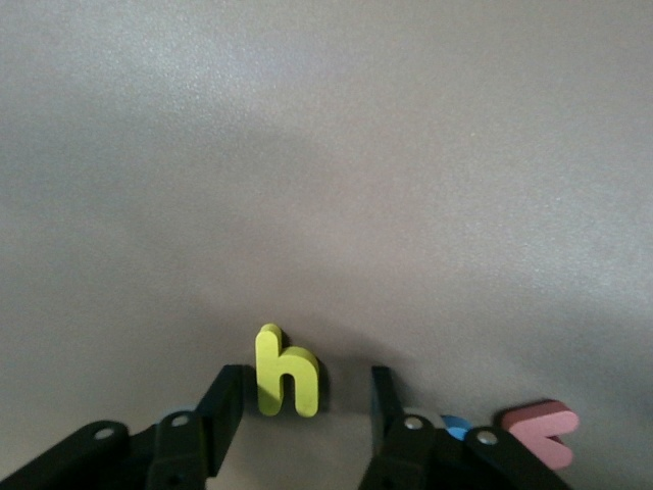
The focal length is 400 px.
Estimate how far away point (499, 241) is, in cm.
14.2
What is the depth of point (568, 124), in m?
0.136
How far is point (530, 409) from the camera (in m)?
0.147
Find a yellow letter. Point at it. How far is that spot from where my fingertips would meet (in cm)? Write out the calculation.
Where the fingertips would meet: pixel (304, 398), depth ≈ 16.4 cm
Yellow letter: pixel (296, 361), depth ≈ 14.5 cm
Ahead = object depth - fingertip depth = 14.5 - 16.4 = -1.9 cm
Right of the fingertips ≈ -0.2 cm
Down from the fingertips ≈ -2.1 cm
Distance = sqrt(ahead^2 + right^2 + down^2) = sqrt((-1.9)^2 + (-0.2)^2 + (-2.1)^2) = 2.8 cm
